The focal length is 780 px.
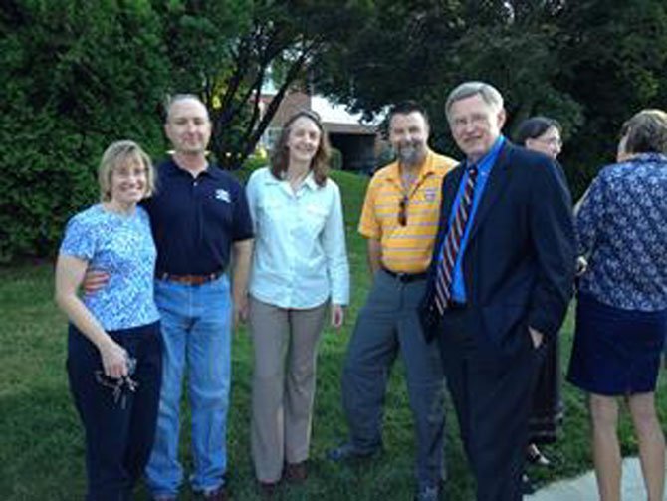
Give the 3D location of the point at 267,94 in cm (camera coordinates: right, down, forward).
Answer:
(-279, -659, 3284)

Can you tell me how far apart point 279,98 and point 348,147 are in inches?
1122

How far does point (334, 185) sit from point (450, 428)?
1910 millimetres

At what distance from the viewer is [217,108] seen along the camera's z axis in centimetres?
2016

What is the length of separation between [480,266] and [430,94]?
14020 millimetres

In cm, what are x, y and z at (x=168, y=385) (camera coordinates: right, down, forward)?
(-84, 69, 395)

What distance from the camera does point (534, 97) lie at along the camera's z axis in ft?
50.8

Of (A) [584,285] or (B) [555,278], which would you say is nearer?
(B) [555,278]

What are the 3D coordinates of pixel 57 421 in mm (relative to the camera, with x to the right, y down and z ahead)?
(-1786, 1107, 5035)

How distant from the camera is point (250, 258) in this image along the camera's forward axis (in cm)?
420

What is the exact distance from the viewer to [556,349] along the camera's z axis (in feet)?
14.6

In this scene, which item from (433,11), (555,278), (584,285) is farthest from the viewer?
(433,11)

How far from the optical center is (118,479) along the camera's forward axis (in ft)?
11.5

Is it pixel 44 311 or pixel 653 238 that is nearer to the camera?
pixel 653 238

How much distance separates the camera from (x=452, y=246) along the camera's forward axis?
3.48 metres

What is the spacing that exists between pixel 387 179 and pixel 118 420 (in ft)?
6.32

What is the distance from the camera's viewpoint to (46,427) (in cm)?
496

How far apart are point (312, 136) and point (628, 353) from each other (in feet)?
6.32

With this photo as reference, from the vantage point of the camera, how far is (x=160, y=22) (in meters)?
8.70

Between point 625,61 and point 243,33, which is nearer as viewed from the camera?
point 243,33

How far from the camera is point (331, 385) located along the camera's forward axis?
5.85m

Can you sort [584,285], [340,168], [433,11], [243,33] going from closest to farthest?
[584,285], [243,33], [433,11], [340,168]

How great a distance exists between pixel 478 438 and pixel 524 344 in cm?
50
